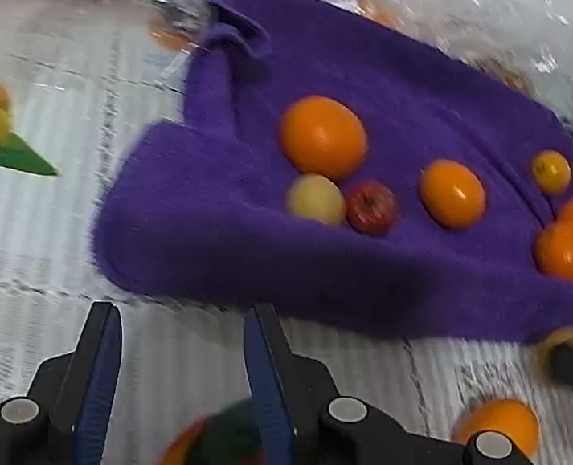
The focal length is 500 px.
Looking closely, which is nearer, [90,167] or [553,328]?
[90,167]

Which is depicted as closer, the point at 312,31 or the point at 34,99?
the point at 34,99

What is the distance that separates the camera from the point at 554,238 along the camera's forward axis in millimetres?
267

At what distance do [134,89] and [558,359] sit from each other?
226 millimetres

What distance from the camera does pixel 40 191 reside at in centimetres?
16.3

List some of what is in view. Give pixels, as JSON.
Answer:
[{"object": "orange fruit", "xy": [499, 426]}]

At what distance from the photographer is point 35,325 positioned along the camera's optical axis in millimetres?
134

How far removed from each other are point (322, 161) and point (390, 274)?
0.215 ft

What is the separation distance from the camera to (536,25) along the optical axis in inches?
14.49

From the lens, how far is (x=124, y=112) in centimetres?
20.8

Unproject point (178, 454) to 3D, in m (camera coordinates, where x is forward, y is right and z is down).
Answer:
(0.132, -0.028, 0.065)

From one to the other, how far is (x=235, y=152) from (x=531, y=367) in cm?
18.6

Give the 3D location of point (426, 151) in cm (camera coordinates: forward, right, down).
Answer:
(29.7, 8.8, -4.8)

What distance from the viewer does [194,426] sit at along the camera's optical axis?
0.140 meters

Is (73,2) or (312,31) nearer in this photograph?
(73,2)

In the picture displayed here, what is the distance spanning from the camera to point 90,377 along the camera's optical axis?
8.4cm

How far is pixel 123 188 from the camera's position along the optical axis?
144 mm

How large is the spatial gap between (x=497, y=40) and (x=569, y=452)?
31.7 cm
